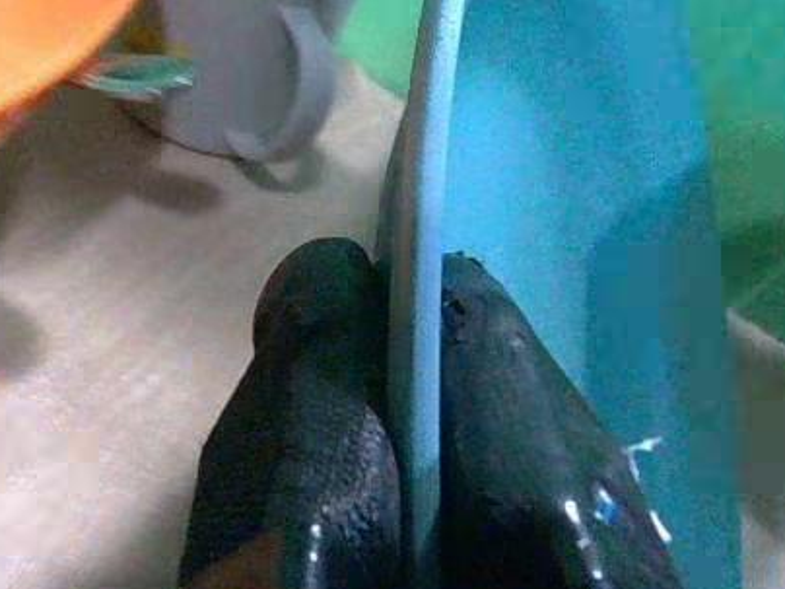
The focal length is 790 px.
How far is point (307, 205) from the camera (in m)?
0.305
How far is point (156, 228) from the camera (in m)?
0.264
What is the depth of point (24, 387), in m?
0.203
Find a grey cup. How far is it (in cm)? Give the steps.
Location: (249, 10)
Opposite edges: (153, 6), (345, 16)
Size in pixels = √((345 - 153)² + (16 - 6)²) = 192 px
Real size ≈ 6.4 cm
Distance = focal length × real size / size in pixels = 790 × 6.4 / 192 = 26.3 cm
